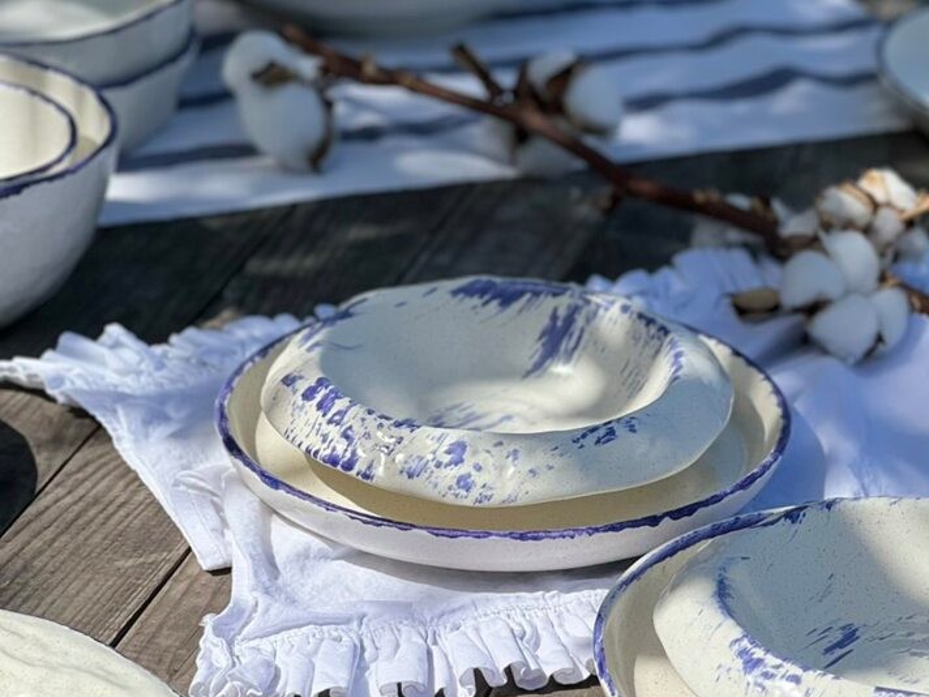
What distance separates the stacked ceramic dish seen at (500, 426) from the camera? 54 inches
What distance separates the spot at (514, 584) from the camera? 51 inches
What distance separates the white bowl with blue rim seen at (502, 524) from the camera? 51 inches
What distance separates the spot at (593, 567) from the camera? 52 inches
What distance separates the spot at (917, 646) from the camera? 48 inches
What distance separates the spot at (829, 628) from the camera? 48 inches
